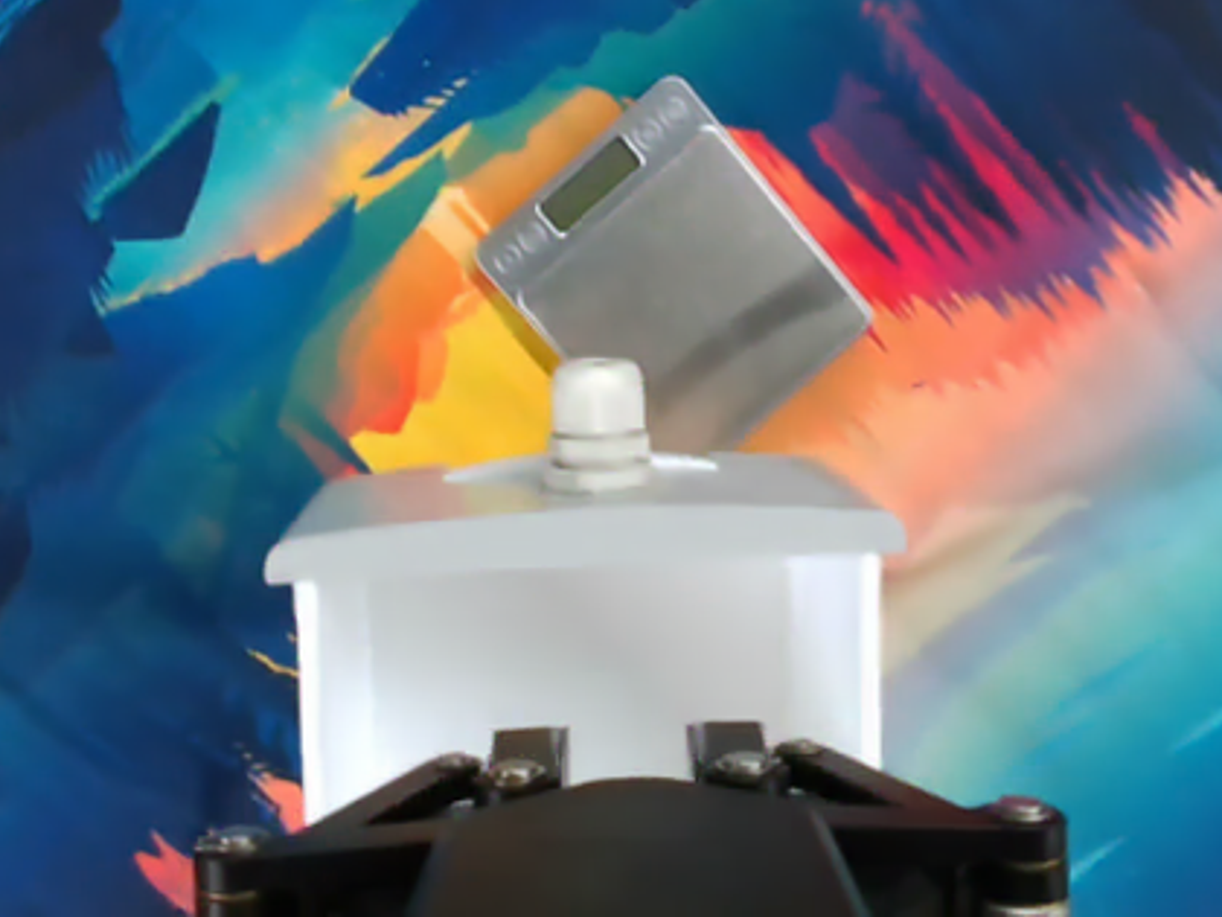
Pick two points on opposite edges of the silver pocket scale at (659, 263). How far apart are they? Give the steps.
Real span ≈ 12.7 cm
Edge pixels: (574, 164), (781, 401)
Span in the image = √((781 − 574)² + (401 − 164)²) = 315 px
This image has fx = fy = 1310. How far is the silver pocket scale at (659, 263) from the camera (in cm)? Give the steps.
Depth = focal length × real span / span in the image = 1310 × 12.7 / 315 = 52.8 cm
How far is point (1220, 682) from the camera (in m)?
0.600
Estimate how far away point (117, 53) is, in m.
0.503
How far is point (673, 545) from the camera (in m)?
0.353
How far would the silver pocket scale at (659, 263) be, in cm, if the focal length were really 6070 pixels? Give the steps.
Depth = focal length × real span / span in the image = 6070 × 12.7 / 315 = 244.7 cm
